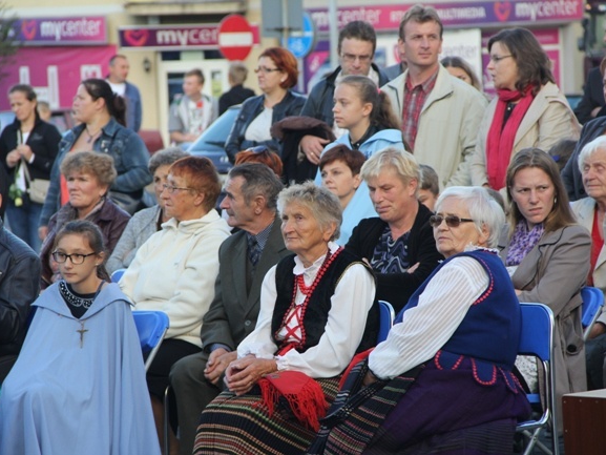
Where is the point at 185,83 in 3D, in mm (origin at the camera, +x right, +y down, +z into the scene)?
(-1922, -2351, 37773)

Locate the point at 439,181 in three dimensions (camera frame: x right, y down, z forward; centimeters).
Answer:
(100, -34, 1687)

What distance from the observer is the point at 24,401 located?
12.0m

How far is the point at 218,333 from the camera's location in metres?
13.3

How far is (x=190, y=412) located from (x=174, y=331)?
0.89 m

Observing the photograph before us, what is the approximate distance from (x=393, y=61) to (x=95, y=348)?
40.5 metres

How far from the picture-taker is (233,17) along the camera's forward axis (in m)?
38.2

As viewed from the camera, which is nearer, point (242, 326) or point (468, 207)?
point (468, 207)

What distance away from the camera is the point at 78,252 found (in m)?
12.7

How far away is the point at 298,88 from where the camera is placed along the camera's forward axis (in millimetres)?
52853

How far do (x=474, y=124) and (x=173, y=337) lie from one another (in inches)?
159

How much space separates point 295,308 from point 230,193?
6.03 feet

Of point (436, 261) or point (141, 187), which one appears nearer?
point (436, 261)

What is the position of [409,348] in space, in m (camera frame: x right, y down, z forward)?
(0.48, 0.55, 10.55)

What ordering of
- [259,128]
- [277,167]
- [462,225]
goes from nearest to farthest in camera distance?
[462,225] → [277,167] → [259,128]

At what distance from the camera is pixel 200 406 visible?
513 inches

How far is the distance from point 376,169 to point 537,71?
3.08 metres

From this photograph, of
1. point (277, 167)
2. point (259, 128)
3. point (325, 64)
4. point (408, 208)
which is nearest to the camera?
point (408, 208)

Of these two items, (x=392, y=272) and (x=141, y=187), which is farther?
(x=141, y=187)

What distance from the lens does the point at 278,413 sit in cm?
1151

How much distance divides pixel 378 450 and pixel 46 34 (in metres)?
49.6

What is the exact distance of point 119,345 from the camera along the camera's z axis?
12.4 m

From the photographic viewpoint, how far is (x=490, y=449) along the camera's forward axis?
10.3 metres
